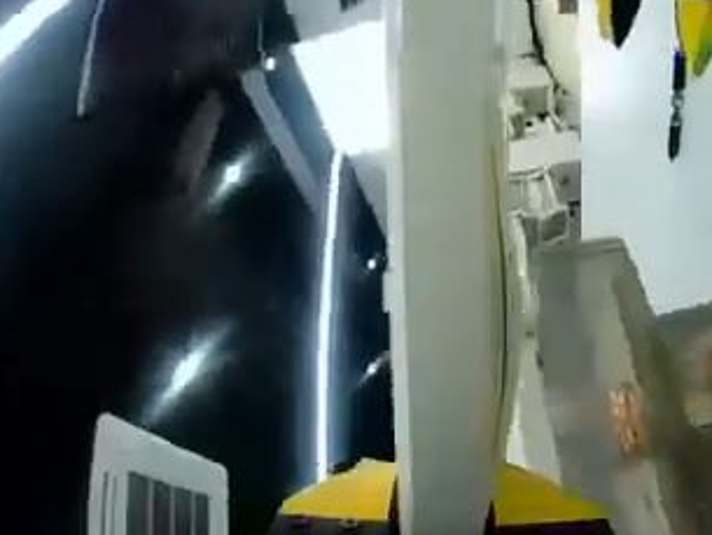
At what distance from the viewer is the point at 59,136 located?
7.040 ft

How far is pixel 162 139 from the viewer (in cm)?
302.1

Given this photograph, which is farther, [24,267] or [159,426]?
[159,426]

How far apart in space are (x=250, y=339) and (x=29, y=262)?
185.8 cm

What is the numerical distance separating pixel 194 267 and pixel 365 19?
2872mm

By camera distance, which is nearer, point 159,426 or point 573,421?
point 573,421

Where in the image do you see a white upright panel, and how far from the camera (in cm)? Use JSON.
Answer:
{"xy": [449, 342], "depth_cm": 6.5}

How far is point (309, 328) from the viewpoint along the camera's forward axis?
4.397 meters

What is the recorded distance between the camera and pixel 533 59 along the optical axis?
4364mm

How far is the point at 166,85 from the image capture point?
0.726m

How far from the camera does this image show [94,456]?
1.610 m

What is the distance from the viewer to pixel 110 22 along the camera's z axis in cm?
77.2

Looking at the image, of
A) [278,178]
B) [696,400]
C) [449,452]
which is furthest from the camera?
[278,178]

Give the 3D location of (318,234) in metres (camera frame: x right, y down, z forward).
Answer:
(-0.382, -0.326, 5.002)

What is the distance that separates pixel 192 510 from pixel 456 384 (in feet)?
7.942

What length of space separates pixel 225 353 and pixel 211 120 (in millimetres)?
1745

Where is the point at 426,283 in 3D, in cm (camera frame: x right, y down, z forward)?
(0.9, 0.2, 6.4)

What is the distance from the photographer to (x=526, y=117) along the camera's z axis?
429.2 cm
